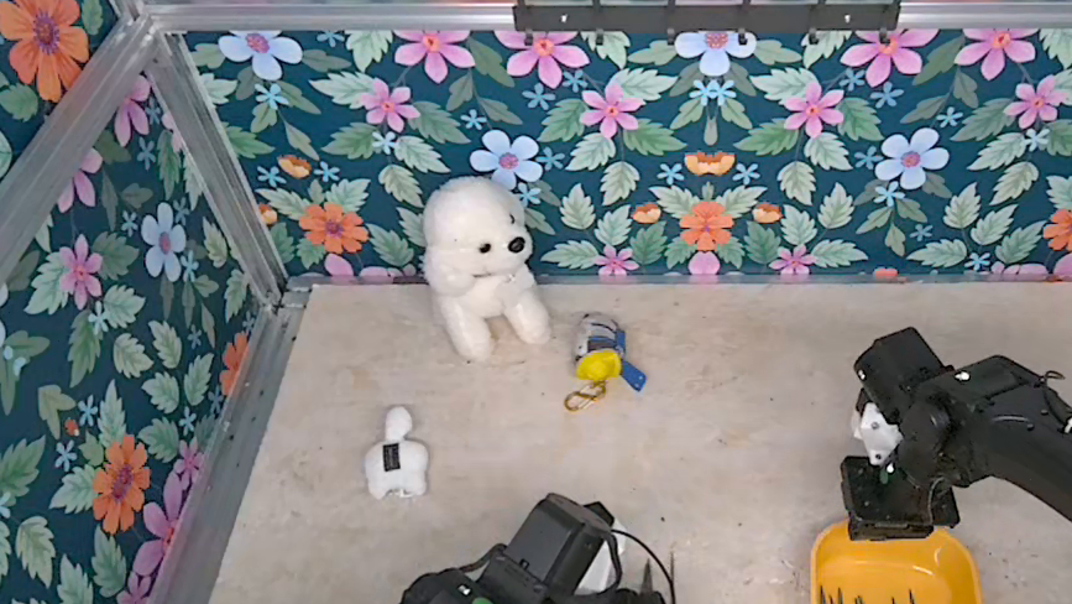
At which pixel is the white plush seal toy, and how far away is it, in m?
(477, 243), 1.031 m
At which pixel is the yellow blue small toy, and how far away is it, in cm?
(597, 349), 109.6 cm
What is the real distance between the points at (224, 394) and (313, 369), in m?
0.129
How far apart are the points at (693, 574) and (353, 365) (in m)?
0.514
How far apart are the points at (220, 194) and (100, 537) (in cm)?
44.1
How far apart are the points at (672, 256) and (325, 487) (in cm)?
53.5
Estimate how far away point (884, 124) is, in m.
1.088
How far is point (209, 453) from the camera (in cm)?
112.1
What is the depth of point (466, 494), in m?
1.033
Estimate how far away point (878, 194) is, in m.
1.164
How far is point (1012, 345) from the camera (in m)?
1.167
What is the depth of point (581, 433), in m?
1.079
